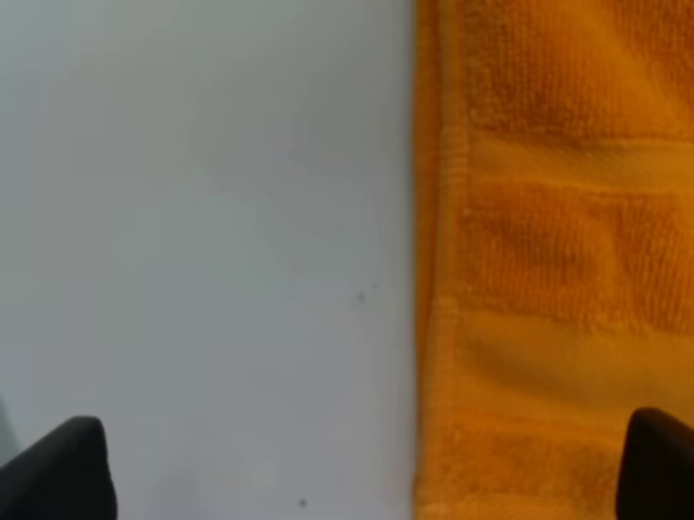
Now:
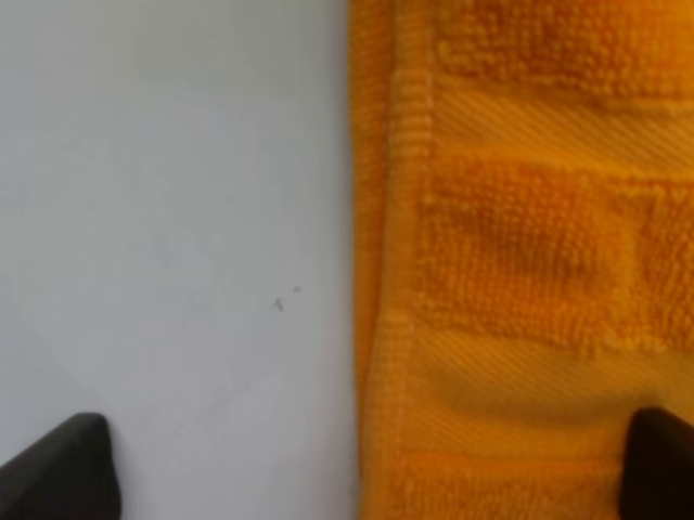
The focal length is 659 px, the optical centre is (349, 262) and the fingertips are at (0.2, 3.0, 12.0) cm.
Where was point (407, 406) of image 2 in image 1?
[454, 372]
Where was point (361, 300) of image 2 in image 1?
[420, 291]
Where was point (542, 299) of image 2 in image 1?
[548, 284]
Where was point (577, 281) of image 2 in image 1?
[572, 269]
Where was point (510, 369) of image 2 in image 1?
[528, 341]
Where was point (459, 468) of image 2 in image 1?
[494, 423]
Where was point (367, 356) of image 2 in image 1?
[424, 335]
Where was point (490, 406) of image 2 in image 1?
[515, 372]
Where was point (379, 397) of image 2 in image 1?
[433, 365]
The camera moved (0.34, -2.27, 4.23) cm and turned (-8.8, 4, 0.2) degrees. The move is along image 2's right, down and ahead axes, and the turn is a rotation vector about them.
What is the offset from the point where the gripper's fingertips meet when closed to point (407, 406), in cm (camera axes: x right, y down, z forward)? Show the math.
Same point in image 1: (454, 372)
Lens distortion: small
Without the rotation = (454, 372) rotated by (8.8, -4, -0.2) degrees = (406, 269)
Disparity in y = 269 - 406 = -137 px
Pixels from centre = 269 - 262 = 7 px
Depth = (focal length * move down - pixels from centre * move ahead) / disparity = (659 * (-2.27) - 7 * 4.23) / (-137) = (-1495.93 - 29.61) / (-137) = -1525.54 / (-137) = 11.1 cm
Right of the camera = (x - centre x) * depth / focal length = (407 - 349) * 11.1 / 659 = 1.0 cm
Down from the camera = (y - centre y) * depth / focal length = (406 - 262) * 11.1 / 659 = 2.4 cm
From the fingertips = (right, down, depth) - fingertips = (1.0, 2.4, 11.1) - (0.2, 3.0, 12.0) = (0.8, -0.6, -0.9) cm
Between the fingers? yes
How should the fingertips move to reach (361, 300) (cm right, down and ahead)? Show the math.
Same point in image 1: (420, 291)
Lens distortion: small
Without the rotation = (420, 291) rotated by (8.8, -4, -0.2) degrees = (374, 189)
Disparity in y = 189 - 300 = -111 px
Pixels from centre = 189 - 262 = -73 px
Depth = (focal length * move down - pixels from centre * move ahead) / disparity = (659 * (-2.27) - (-73) * 4.23) / (-111) = (-1495.93 - (-308.79)) / (-111) = -1187.14 / (-111) = 10.7 cm
Right of the camera = (x - centre x) * depth / focal length = (361 - 349) * 10.7 / 659 = 0.2 cm
Down from the camera = (y - centre y) * depth / focal length = (300 - 262) * 10.7 / 659 = 0.6 cm
From the fingertips = (right, down, depth) - fingertips = (0.2, 0.6, 10.7) - (0.2, 3.0, 12.0) = (0.0, -2.4, -1.3) cm
Between the fingers? no
